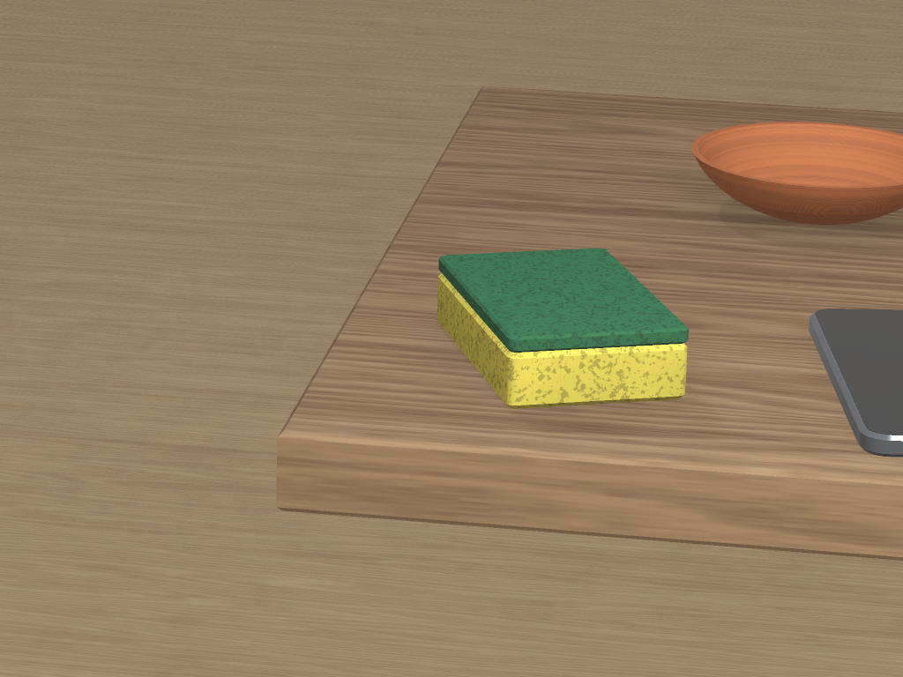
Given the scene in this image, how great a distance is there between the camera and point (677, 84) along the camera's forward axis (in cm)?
519.8

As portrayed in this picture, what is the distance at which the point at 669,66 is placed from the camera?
531.1 centimetres

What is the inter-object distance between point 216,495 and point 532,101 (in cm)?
183.5

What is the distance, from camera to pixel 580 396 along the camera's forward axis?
3.939ft

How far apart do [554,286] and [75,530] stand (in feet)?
6.979

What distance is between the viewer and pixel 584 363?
3.927 feet

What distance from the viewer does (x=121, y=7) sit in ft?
18.379

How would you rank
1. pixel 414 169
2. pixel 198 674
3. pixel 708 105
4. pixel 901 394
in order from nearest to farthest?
pixel 901 394 → pixel 708 105 → pixel 198 674 → pixel 414 169

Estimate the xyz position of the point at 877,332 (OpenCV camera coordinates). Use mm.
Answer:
(162, -2, 1269)

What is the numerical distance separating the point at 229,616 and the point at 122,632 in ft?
0.349

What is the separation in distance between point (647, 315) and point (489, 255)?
9.1cm

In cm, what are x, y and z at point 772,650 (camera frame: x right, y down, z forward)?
(29.8, 28.9, 308.6)

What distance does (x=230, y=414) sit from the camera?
366.5cm

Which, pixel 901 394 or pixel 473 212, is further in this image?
pixel 473 212

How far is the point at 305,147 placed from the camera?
15.630 ft

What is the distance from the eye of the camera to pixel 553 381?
3.924ft

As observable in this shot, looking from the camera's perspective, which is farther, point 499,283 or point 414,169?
point 414,169

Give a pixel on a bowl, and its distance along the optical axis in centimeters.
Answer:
(808,165), 149.9 centimeters
